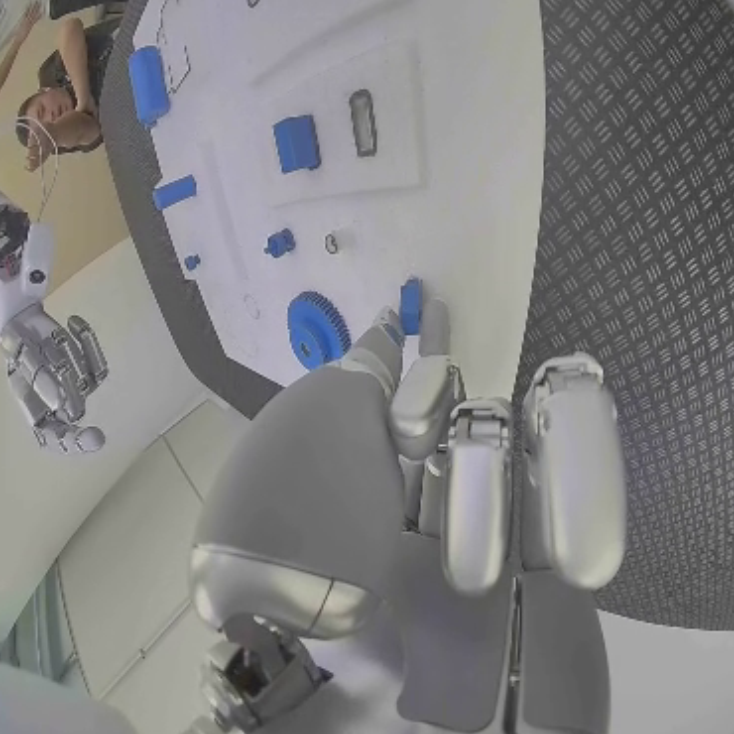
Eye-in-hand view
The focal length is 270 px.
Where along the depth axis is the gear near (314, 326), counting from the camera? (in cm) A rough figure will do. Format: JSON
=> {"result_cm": 19}
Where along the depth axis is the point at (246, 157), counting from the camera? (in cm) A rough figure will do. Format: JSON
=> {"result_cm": 16}
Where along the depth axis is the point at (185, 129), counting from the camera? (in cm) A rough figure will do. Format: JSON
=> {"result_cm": 18}
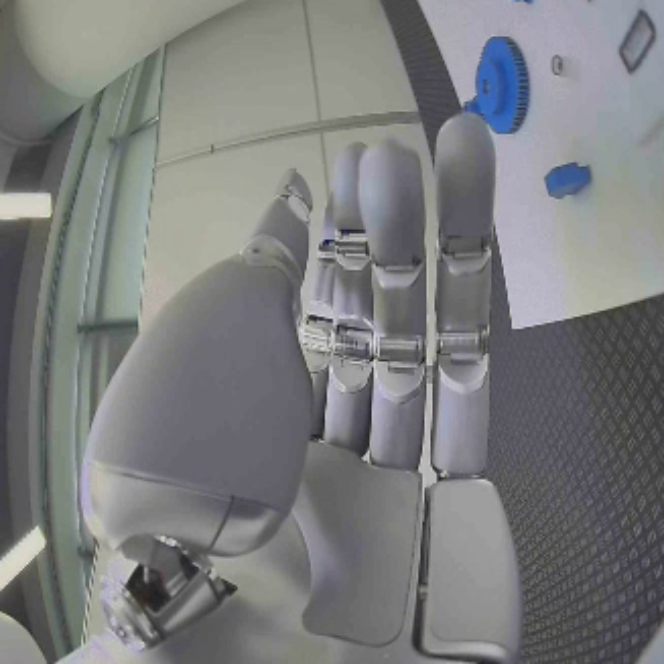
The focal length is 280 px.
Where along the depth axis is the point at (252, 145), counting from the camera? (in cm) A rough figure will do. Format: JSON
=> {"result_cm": 102}
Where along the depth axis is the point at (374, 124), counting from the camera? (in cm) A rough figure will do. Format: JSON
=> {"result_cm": 102}
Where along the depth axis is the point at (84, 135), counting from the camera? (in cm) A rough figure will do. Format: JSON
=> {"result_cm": 120}
